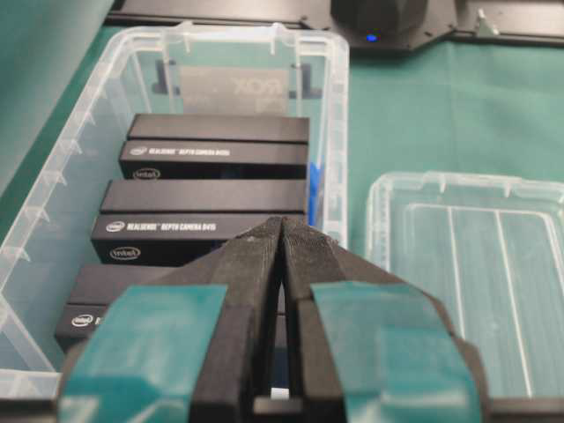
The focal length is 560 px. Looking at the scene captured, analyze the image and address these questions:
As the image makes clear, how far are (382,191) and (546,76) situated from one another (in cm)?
30.4

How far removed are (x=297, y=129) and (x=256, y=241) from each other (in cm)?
32.5

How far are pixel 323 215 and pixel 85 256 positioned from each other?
0.572 feet

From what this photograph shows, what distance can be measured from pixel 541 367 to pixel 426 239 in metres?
0.14

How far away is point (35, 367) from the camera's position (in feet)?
1.07

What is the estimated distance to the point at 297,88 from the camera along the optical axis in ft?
1.55

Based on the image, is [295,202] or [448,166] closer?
[295,202]

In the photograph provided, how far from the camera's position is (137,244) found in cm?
37.2

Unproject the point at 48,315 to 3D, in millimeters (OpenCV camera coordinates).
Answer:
(-136, 65, 340)

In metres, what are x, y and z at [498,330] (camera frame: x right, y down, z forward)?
(0.178, 0.096, 0.439)

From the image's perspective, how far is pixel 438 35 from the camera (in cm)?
70.0

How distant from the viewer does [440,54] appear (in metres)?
0.71

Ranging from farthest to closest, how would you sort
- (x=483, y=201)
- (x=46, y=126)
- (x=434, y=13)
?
(x=434, y=13) → (x=46, y=126) → (x=483, y=201)

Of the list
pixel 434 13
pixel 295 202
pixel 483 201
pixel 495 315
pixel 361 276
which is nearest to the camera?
pixel 361 276

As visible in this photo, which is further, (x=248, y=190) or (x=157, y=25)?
(x=157, y=25)

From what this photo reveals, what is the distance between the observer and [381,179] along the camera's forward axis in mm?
538

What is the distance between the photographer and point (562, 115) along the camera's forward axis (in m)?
0.62

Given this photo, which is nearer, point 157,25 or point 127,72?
point 127,72

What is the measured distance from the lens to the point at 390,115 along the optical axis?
2.055ft

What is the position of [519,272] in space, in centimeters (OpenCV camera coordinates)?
(21.0, 5.5, 47.6)

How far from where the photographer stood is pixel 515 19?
739mm

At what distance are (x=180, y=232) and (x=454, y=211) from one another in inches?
10.90

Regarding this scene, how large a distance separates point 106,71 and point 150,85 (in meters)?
0.06
